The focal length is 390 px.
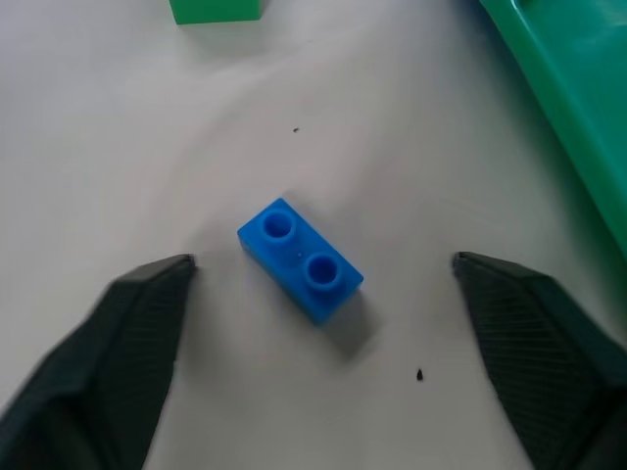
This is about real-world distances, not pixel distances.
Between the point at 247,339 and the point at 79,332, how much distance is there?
0.139ft

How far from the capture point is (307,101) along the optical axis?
123 millimetres

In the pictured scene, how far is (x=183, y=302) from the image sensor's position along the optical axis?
0.294 ft

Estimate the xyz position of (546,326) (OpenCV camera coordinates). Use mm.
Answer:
(41, 16, 65)

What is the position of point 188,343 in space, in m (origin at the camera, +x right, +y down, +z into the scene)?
(-0.030, 0.027, 0.096)

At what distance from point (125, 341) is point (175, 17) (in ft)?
0.365

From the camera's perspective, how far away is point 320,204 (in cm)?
11.0

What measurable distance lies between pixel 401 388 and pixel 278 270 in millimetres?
42

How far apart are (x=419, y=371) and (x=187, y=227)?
2.82 inches

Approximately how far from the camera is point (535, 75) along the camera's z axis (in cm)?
10.6

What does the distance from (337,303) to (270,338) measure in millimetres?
22

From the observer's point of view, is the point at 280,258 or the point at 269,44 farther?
the point at 269,44

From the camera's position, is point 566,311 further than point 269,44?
No

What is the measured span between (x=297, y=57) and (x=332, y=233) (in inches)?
2.51

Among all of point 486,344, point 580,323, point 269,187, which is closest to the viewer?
point 580,323

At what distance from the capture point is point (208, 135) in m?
0.116

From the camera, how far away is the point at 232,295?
0.102m

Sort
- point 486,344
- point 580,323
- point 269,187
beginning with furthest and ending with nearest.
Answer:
point 269,187, point 486,344, point 580,323

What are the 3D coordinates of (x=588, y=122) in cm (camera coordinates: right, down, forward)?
(7.4, -2.9, 10.1)

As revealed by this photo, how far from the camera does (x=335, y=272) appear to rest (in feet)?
0.296

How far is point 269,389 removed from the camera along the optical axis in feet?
0.303

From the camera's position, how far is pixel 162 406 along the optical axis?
7.6cm

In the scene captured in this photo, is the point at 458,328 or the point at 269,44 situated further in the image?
the point at 269,44
